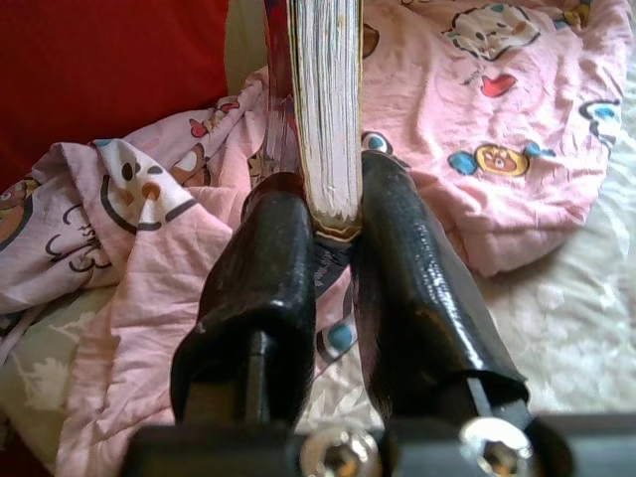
What is the depth value of pixel (483, 177)?
(A) 178.4 cm
(B) 82.9 cm
(C) 121.6 cm
(D) 56.5 cm
(D) 56.5 cm
Range to pixel (43, 186)?
(A) 78.2 cm
(B) 52.9 cm
(B) 52.9 cm
Quick one: pixel (95, 65) or pixel (468, 247), which is farther out from the camera?
(A) pixel (95, 65)
(B) pixel (468, 247)
(A) pixel (95, 65)
Is pixel (525, 241) nearer than 80 cm to the camera or not?
(A) Yes
(B) No
(A) Yes
Pixel (20, 157) is how far from the camera?
(A) 39.1 cm
(B) 27.7 cm
(C) 77.8 cm
(D) 55.2 cm
(D) 55.2 cm
